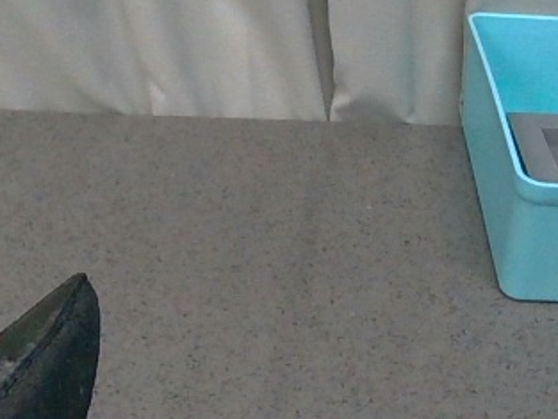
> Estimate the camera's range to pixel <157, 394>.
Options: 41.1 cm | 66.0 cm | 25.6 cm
41.1 cm
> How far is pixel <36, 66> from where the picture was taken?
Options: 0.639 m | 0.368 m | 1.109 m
0.639 m
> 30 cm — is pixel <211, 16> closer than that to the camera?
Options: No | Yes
No
